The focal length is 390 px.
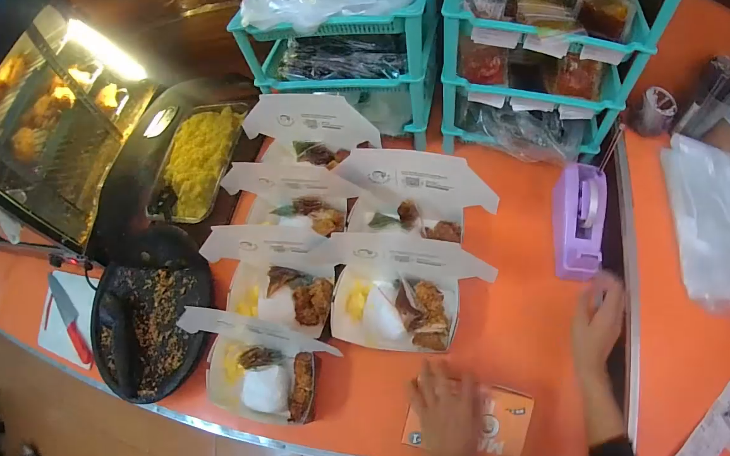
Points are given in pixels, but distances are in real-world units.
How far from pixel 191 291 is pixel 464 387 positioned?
1.730 ft

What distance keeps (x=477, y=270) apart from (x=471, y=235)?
0.148m

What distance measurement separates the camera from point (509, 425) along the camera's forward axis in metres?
0.471

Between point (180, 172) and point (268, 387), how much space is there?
51.6 cm

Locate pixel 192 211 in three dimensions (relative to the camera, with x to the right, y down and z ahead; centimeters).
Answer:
(-38.1, -4.7, 79.3)

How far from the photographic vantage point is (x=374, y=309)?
612 millimetres

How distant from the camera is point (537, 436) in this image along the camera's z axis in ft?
1.791

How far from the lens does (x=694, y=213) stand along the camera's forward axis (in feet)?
1.581

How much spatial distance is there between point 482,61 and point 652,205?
391mm

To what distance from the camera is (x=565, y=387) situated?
54.8cm

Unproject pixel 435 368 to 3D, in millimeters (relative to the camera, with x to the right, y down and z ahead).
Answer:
(96, 199, 517)

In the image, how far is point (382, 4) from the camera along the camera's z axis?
53.1cm

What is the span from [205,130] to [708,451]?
3.863 feet

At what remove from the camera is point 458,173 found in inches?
22.58

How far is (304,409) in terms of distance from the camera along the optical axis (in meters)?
0.567

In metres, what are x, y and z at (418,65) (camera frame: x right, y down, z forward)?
(0.070, -0.256, 0.571)

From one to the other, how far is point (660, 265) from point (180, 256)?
0.892 meters

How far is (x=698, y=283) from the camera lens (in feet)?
1.489
